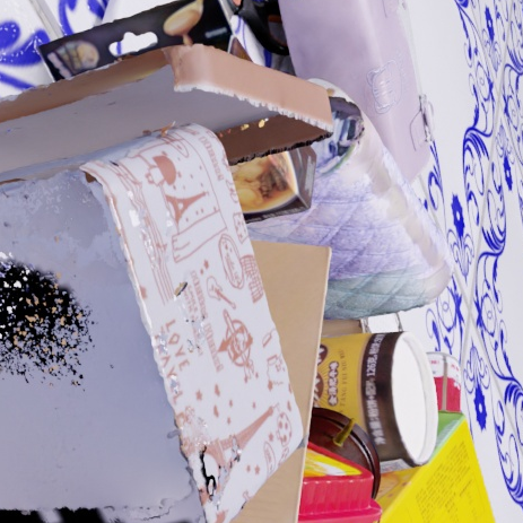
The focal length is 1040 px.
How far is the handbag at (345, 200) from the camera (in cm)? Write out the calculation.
Opposite edges: (318, 82), (425, 305)
True size: about 17.1 cm
Size in the image = sqrt((425 - 318)^2 + (305 - 82)^2) = 247 px
Distance from the camera = focal length * true size / size in the image = 1040 * 17.1 / 247 = 72.0 cm
